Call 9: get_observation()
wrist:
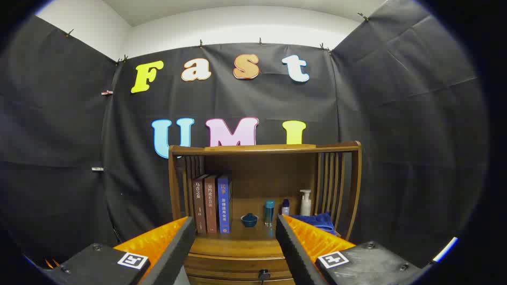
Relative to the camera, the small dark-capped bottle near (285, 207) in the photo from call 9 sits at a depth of 69.0 cm.
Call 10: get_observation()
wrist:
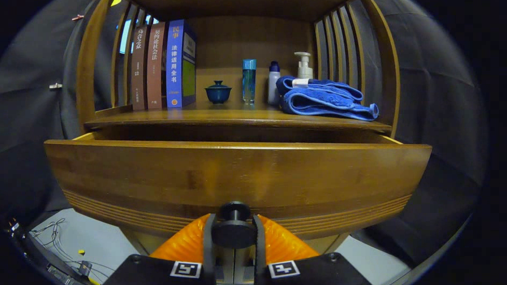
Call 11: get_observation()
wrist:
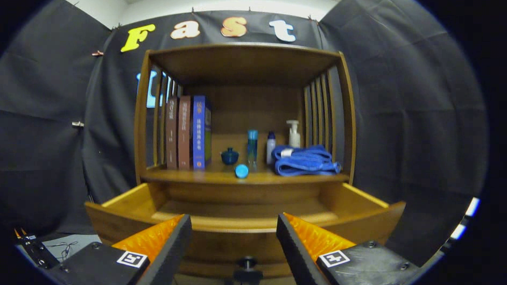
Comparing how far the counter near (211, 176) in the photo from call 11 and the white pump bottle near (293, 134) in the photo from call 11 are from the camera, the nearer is the counter.
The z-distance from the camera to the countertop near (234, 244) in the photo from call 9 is 51.8 cm.
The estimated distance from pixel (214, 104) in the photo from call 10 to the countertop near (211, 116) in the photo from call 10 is 20.4 cm.
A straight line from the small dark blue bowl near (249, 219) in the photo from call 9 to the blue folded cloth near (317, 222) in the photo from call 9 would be 28.6 cm long.
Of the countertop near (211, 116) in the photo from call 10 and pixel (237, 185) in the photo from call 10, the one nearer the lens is pixel (237, 185) in the photo from call 10.
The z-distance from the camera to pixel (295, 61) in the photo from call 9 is 123.1 cm.
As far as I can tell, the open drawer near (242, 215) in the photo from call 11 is 41.5 cm from the camera.
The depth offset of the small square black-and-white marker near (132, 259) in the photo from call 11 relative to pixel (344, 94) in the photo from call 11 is -36.7 cm.
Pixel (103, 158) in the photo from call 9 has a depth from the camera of 97.5 cm.
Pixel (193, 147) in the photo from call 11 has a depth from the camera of 55.6 cm.
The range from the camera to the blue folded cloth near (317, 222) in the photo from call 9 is 55.3 cm.
